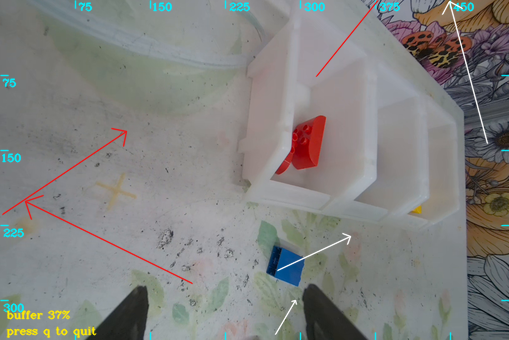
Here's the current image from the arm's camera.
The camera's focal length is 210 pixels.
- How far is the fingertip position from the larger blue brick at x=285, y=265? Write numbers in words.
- One hundred fifty-seven millimetres
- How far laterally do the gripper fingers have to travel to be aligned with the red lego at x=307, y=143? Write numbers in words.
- Right by ninety-three millimetres
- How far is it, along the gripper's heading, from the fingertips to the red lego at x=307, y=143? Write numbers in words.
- One hundred seventy-four millimetres
